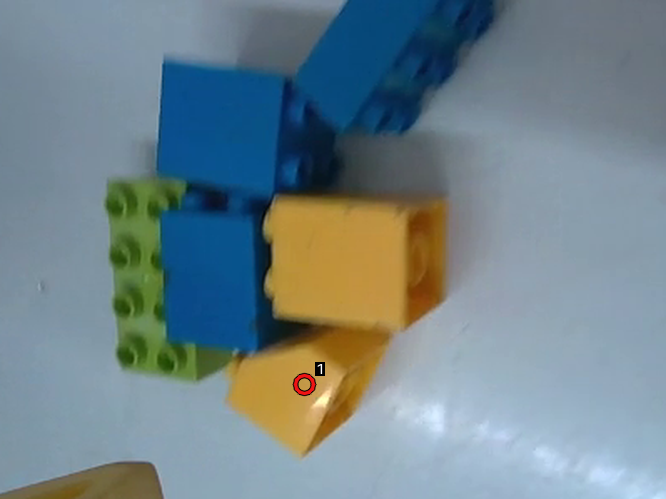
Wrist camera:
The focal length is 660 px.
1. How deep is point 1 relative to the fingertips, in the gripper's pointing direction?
7.5 cm ahead.
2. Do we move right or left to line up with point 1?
Left for point 1.
